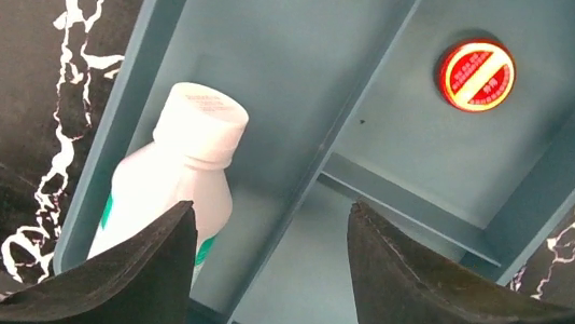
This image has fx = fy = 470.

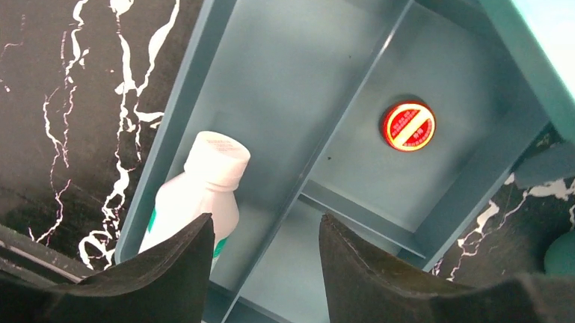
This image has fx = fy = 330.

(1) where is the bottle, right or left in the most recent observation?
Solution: left
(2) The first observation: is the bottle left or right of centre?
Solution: left
